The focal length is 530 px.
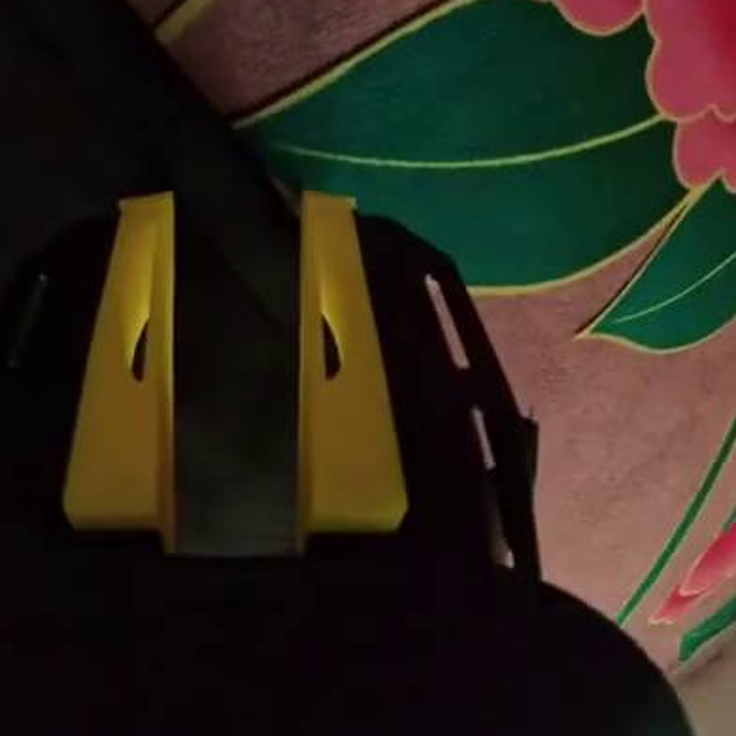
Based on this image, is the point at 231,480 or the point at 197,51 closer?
the point at 197,51

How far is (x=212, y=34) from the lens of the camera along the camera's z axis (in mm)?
170

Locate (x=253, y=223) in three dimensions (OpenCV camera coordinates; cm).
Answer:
(-4.6, -5.8, 20.7)

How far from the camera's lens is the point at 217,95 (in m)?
0.183

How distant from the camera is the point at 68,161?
0.571 ft

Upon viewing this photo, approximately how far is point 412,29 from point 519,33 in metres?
0.054

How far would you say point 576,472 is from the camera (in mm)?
348

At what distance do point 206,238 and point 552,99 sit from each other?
17.3 centimetres

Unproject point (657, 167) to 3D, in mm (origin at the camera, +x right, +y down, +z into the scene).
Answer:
(164, -96, 260)

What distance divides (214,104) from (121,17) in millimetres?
52

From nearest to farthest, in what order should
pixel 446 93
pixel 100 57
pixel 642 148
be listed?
pixel 100 57, pixel 446 93, pixel 642 148

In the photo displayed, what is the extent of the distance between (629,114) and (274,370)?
22.0 cm

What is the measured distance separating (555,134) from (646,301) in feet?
0.399

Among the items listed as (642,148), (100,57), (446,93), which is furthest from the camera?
(642,148)

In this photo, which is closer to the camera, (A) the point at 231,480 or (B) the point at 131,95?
(B) the point at 131,95

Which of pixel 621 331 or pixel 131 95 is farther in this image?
pixel 621 331

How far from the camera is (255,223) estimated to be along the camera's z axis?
20.7 centimetres

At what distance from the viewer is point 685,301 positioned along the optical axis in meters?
0.311

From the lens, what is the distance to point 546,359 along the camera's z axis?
293 mm

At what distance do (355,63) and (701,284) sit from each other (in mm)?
259

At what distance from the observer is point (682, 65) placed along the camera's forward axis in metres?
0.238

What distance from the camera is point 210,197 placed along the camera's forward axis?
0.197 meters

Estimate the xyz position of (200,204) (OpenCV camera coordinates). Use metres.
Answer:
(-0.066, -0.064, 0.197)
